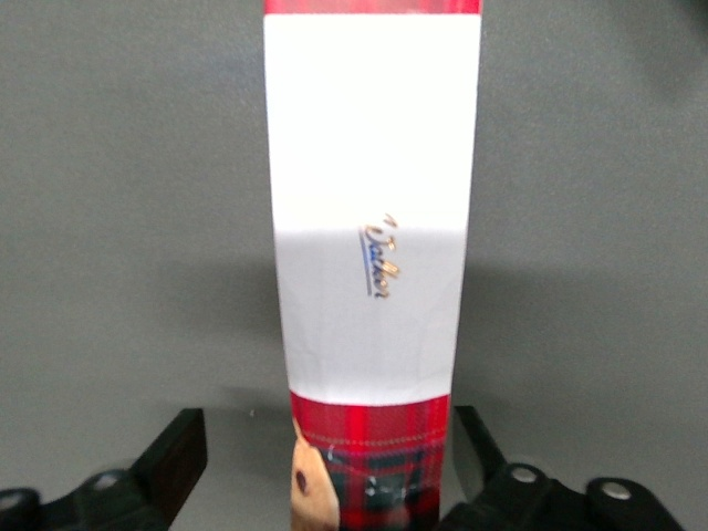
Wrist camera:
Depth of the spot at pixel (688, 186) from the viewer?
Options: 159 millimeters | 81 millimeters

159 millimeters

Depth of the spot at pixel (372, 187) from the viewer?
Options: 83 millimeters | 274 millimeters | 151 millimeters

83 millimeters

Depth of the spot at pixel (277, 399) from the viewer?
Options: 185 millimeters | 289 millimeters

185 millimeters

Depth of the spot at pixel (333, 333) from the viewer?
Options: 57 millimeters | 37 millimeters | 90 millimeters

90 millimeters

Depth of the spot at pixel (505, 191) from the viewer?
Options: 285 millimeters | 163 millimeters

163 millimeters

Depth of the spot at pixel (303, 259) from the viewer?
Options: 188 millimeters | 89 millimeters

89 millimeters

